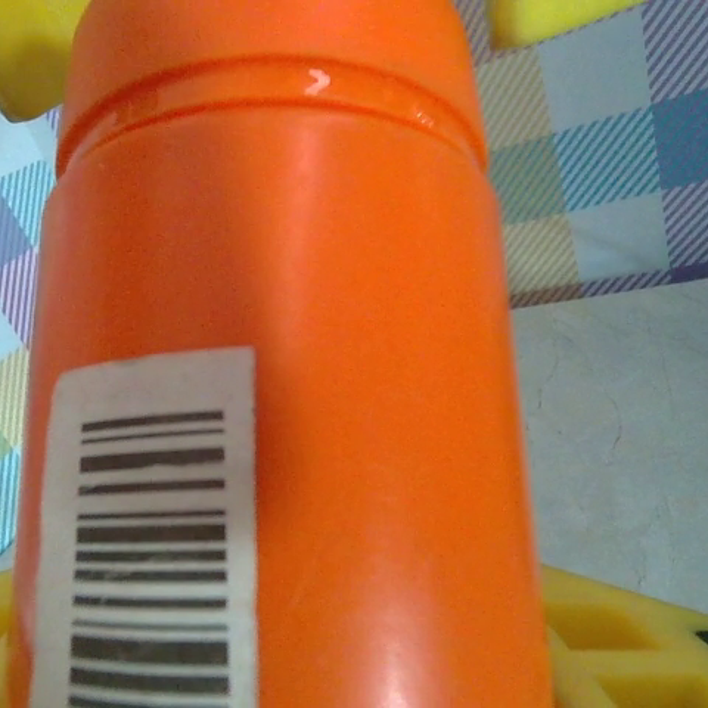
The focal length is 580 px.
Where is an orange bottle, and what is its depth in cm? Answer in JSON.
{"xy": [272, 221], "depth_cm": 5.0}
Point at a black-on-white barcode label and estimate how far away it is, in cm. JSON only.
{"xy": [146, 574], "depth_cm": 4.6}
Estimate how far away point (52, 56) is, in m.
0.091
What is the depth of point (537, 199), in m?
0.637
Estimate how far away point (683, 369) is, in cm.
46.4
